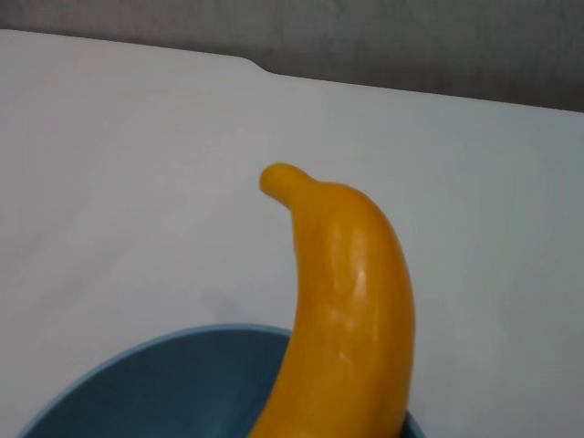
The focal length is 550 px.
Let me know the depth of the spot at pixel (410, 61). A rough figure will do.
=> 50 centimetres.
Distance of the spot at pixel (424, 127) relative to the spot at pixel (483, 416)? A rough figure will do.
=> 25 centimetres.
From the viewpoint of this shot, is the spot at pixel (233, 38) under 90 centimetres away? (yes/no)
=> Yes.
